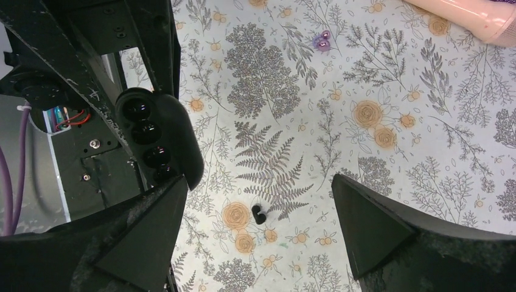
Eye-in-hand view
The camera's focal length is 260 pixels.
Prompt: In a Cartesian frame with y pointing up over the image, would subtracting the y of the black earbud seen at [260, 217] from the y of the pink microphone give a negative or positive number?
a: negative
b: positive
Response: b: positive

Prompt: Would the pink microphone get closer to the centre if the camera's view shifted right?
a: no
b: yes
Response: b: yes

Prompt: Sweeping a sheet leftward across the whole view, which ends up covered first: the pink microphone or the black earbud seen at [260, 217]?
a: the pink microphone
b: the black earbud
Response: a: the pink microphone

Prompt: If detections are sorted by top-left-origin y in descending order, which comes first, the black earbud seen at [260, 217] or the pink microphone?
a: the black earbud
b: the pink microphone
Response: a: the black earbud

